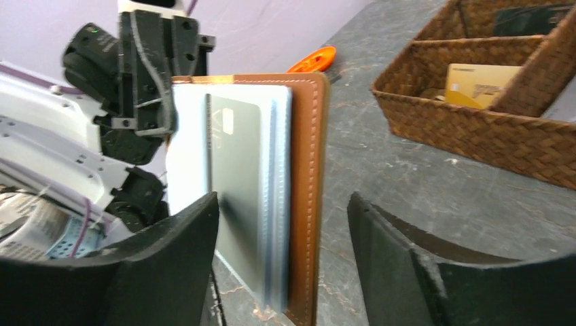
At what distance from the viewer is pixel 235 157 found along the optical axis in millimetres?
130

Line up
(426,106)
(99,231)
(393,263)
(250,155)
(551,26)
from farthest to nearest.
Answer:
(99,231)
(551,26)
(426,106)
(250,155)
(393,263)

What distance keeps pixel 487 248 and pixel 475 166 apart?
9.3 cm

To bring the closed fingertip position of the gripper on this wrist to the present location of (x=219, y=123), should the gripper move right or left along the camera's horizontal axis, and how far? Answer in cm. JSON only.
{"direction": "left", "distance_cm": 3.0}

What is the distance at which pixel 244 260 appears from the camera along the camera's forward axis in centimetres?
13.5

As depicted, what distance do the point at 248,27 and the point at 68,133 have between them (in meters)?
0.516

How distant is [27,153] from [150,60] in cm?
32.3

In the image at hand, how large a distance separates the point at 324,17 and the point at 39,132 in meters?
0.689

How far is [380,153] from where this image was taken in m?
0.396

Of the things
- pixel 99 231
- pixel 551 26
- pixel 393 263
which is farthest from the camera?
pixel 99 231

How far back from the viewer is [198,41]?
0.248m

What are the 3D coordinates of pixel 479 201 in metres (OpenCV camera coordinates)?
(0.186, 0.036, 0.282)

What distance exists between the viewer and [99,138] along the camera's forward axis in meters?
0.347

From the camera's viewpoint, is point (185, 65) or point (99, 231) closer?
point (185, 65)

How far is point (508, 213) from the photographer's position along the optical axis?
0.260 meters

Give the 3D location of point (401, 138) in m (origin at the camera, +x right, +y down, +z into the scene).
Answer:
(0.153, -0.033, 0.390)

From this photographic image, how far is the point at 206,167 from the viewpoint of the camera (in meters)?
0.158

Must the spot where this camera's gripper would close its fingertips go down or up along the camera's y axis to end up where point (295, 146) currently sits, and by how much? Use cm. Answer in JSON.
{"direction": "up", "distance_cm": 2.3}

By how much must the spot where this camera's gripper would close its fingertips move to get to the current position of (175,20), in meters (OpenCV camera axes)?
(-0.090, -0.135, 0.091)

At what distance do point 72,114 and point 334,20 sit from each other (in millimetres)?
692

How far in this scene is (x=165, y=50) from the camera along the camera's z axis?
233 millimetres

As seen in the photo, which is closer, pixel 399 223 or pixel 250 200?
pixel 399 223

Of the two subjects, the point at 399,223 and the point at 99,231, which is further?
the point at 99,231

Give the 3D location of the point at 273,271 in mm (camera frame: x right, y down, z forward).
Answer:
(-5, 44, 121)

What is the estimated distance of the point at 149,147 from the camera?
0.353 meters

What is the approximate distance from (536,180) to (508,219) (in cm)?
4.6

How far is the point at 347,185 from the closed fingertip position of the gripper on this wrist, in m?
0.259
